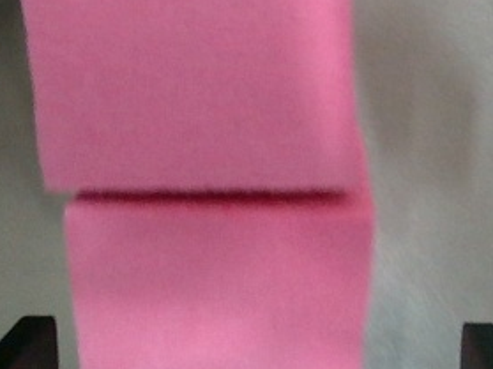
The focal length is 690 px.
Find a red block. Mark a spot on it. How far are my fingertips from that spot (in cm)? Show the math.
Where the fingertips would meet: pixel (261, 358), depth ≈ 16.4 cm
Red block: pixel (219, 332), depth ≈ 13.6 cm
Forward = object depth − fingertip depth = 13.6 − 16.4 = -2.8 cm
Right of the fingertips ≈ -0.6 cm
Down from the fingertips ≈ -1.6 cm
Straight-line distance = √(forward² + right² + down²) = √((-2.8)² + (-0.6)² + (-1.6)²) = 3.3 cm
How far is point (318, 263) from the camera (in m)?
0.132
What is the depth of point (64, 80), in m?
0.119
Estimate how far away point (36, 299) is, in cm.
19.9
